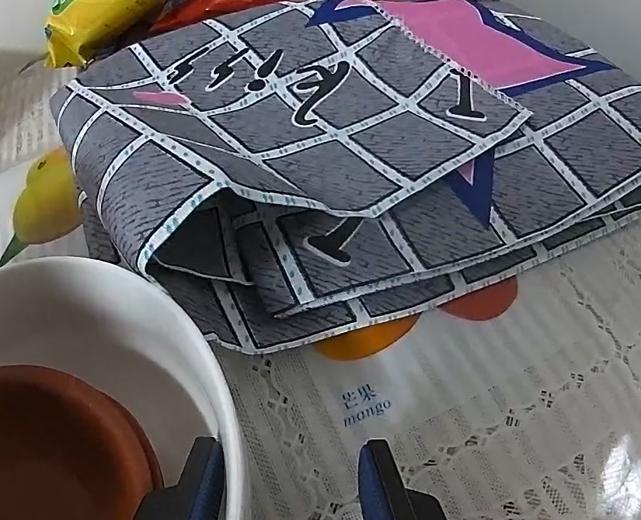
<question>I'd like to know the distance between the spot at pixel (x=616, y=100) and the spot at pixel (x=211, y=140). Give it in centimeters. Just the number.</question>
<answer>17.4</answer>
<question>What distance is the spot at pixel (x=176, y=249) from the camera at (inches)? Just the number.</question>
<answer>5.6</answer>
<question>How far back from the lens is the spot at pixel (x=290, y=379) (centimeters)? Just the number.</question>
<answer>15.5</answer>
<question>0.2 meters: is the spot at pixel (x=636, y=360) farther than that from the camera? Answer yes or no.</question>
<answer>No.</answer>
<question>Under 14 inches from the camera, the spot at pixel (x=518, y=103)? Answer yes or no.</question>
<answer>Yes.</answer>
